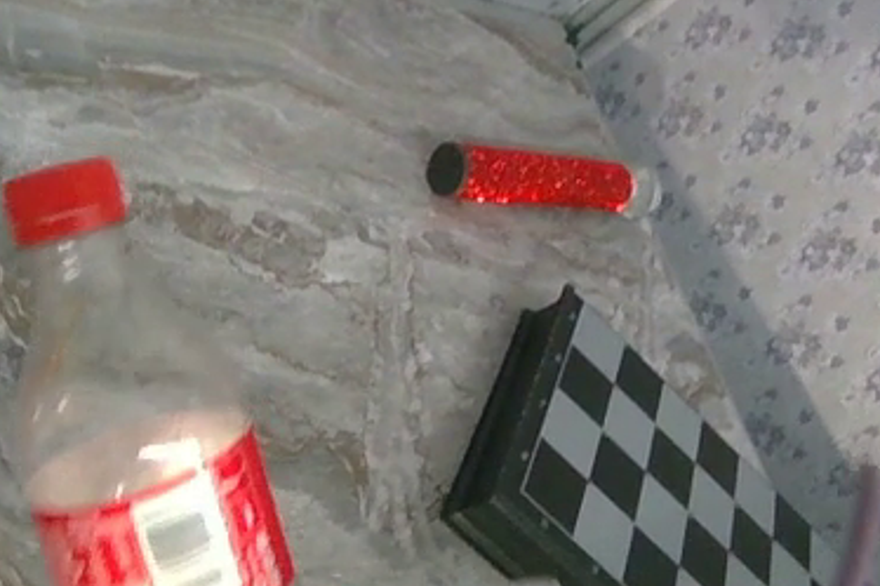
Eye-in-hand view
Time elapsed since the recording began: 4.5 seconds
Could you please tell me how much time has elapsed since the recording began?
4.5 seconds have elapsed since the recording began.

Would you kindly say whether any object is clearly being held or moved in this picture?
No, nothing clearly is

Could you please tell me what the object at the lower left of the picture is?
A clear plastic bottle

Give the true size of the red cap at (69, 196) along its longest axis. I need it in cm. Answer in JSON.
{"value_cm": 2.9}

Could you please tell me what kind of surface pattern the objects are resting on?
The objects are resting on a grey, marble-like surface.

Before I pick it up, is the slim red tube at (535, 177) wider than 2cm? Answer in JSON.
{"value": true}

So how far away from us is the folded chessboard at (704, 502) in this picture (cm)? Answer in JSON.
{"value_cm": 58.5}

